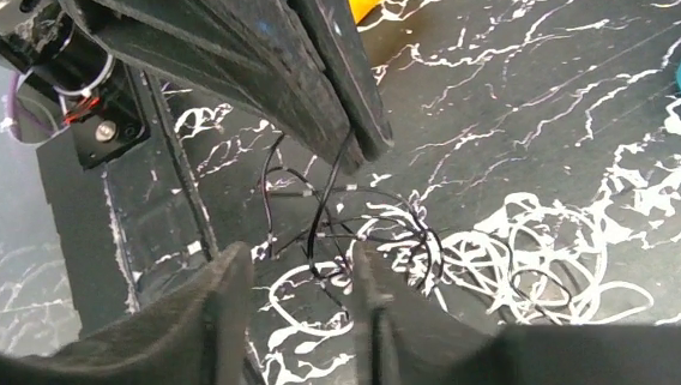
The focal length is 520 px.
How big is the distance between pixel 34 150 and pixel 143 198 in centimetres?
14.1

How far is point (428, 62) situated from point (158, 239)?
0.25 meters

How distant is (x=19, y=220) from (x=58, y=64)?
5.66 inches

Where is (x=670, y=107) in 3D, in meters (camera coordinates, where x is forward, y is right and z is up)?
(0.338, 0.213, 0.055)

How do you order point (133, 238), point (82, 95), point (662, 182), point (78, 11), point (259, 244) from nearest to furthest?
point (78, 11) → point (662, 182) → point (259, 244) → point (133, 238) → point (82, 95)

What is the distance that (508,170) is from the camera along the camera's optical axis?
0.35 m

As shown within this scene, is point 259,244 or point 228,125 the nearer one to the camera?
point 259,244

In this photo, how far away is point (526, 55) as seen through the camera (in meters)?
0.38

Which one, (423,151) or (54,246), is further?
(54,246)

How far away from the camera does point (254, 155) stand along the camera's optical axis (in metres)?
0.41

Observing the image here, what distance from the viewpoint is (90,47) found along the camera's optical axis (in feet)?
1.46

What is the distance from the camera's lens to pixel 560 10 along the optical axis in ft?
1.25

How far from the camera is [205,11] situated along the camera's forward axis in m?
0.12

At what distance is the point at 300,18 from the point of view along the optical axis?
0.11 meters

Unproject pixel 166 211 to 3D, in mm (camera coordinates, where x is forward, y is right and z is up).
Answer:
(417, -141, -16)

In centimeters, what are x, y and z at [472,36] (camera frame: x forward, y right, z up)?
(39.4, 10.0, 11.8)

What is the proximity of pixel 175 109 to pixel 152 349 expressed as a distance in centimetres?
40.2

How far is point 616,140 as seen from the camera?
0.34 metres

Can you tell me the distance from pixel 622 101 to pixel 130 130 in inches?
15.13

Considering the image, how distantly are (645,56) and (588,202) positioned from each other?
0.11 m

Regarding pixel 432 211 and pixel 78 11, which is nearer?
pixel 78 11

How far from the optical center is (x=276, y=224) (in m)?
0.38

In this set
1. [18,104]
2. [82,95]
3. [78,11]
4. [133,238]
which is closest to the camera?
[78,11]
